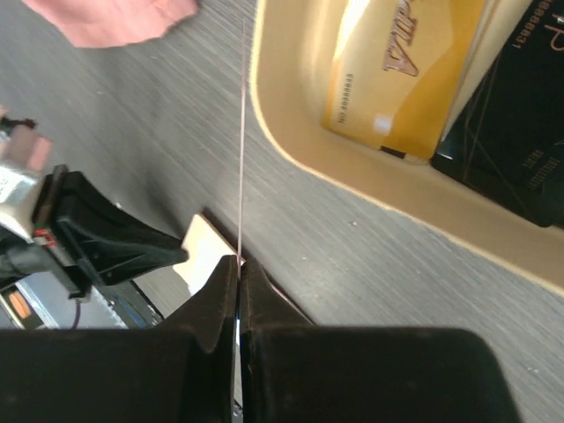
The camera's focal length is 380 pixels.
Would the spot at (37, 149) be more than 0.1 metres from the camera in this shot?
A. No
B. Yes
B
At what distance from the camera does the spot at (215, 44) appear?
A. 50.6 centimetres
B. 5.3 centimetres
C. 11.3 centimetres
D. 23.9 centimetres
D
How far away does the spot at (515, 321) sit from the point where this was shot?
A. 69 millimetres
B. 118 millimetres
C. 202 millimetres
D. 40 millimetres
C
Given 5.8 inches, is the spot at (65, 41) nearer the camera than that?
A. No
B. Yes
A
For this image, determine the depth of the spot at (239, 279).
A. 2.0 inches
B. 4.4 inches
B
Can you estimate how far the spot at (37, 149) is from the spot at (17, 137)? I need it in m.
0.014 metres
